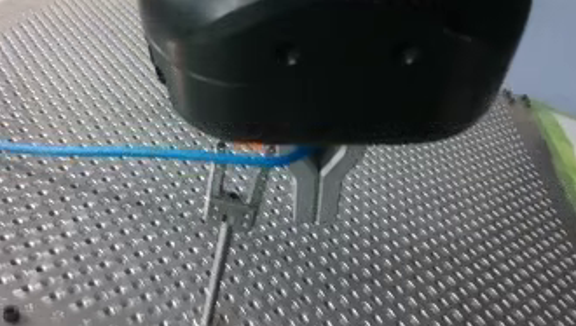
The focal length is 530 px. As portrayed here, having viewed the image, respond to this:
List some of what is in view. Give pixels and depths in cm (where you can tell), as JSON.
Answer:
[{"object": "clip", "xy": [227, 208], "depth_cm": 31.5}, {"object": "thin blue cable", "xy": [75, 150]}]

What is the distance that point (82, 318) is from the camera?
0.366m

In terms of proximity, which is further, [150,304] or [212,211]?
[150,304]

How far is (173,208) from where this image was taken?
487 millimetres

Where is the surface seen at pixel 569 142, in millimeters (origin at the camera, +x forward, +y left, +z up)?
(832, -432, 32)

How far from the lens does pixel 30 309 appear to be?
0.361 m

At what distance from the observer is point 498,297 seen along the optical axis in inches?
19.26

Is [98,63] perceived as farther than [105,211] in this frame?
Yes

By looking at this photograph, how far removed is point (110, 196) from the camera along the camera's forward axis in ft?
1.561

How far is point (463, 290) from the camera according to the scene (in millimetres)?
487

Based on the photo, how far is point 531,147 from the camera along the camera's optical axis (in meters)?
0.781

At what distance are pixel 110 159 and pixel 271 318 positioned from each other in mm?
234

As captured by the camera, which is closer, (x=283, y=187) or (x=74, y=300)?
(x=74, y=300)

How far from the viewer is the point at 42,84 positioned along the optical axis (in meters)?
0.603

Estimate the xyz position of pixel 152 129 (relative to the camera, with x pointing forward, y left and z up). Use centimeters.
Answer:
(58.1, 14.9, 3.6)

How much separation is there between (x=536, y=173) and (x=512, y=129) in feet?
0.395

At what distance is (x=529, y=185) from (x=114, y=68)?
1.796 feet

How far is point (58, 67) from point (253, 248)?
0.362m
